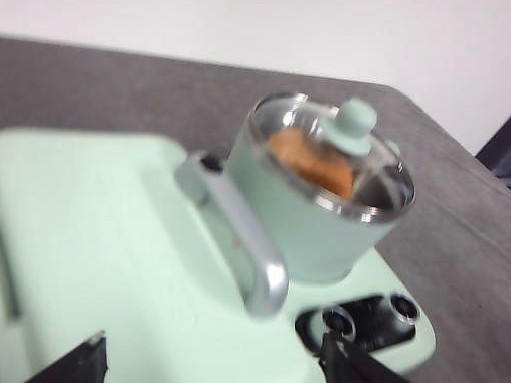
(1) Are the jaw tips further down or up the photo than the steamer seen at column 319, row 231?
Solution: Down
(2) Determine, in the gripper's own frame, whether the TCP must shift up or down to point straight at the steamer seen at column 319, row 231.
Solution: Down
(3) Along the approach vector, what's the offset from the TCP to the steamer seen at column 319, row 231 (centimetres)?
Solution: 22.0 centimeters
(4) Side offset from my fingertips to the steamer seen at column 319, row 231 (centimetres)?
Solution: Right by 7.8 centimeters
